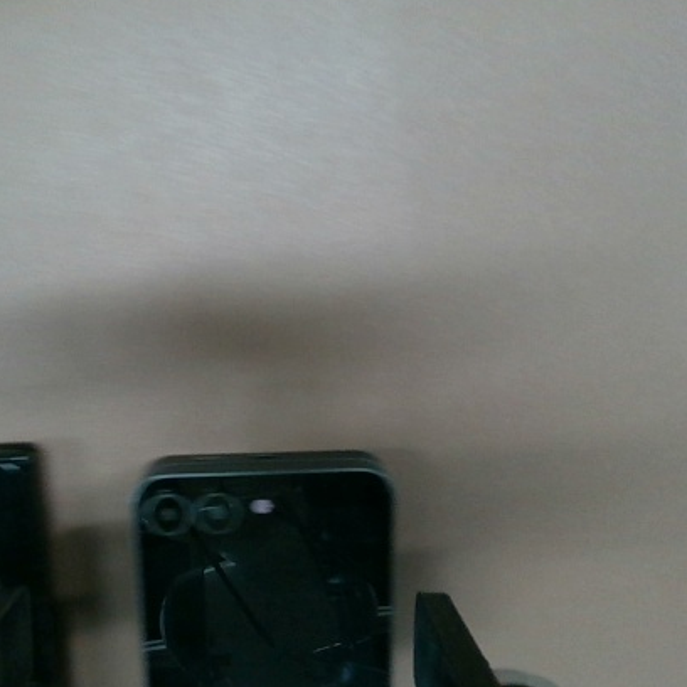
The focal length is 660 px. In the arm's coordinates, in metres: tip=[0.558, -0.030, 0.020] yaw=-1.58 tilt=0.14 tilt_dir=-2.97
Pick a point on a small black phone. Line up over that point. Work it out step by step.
Small black phone: pixel (265, 546)
Spot straight below the gripper: (224, 585)
Error right in the picture ≈ 0.011 m
Error up in the picture ≈ 0.010 m
Picture right, in the arm's axes = (cos(yaw), sin(yaw)) = (cos(-1.58), sin(-1.58)) = (-0.009, -1.000)
Picture up, in the arm's axes = (-sin(yaw), cos(yaw)) = (1.000, -0.009)
Move = error right × picture right + error up × picture up = 0.011 × (-0.009, -1.000) + 0.010 × (1.000, -0.009) = (0.010, -0.011) m
New position = tip + move = (0.558, -0.030) + (0.010, -0.011) = (0.568, -0.041) m
Length of the move = √(0.010² + (-0.011)²) = 0.015 m
Lined up before moving (within 0.02 m)? 0.015 < 0.02, so yes
